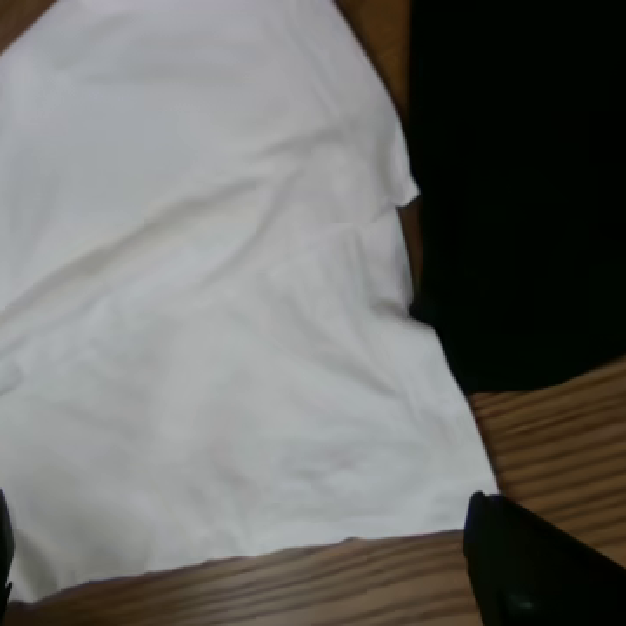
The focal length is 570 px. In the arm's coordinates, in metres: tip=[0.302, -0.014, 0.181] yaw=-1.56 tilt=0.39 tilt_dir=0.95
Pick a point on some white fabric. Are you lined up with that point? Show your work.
White fabric: pixel (84, 322)
Where the gripper would land: (376, 308)
Gap right in the picture ≈ -0.168 m
Gap up in the picture ≈ -0.020 m
Picture right, in the arm's axes = (cos(yaw), sin(yaw)) = (cos(-1.56), sin(-1.56)) = (0.011, -1.000)
Picture up, in the arm's axes = (-sin(yaw), cos(yaw)) = (1.000, 0.011)
Move = gap right · picture right + gap up · picture up = -0.168 · (0.011, -1.000) + (-0.020) · (1.000, 0.011) = (-0.022, 0.168) m
New position = tip + move = (0.302, -0.014) + (-0.022, 0.168) = (0.280, 0.154) m
Length of the move = √((-0.022)² + 0.168²) = 0.169 m
Lined up (within 0.02 m)? 0.169 ≥ 0.02, so no
